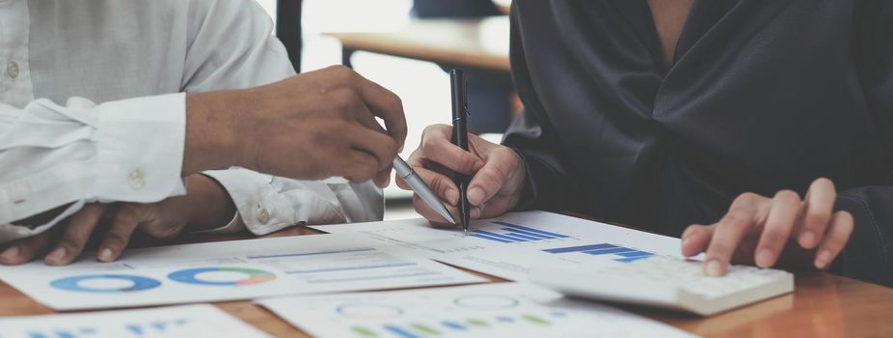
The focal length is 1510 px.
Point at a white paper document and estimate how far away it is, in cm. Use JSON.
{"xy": [519, 243], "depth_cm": 115.0}
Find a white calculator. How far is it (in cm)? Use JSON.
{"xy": [667, 285], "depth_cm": 92.0}
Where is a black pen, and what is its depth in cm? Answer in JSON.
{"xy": [461, 139], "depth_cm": 130.4}
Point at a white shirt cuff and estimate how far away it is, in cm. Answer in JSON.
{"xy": [142, 148], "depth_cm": 104.7}
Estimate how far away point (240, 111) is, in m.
1.067
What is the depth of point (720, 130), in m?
1.339
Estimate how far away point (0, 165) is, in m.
1.054
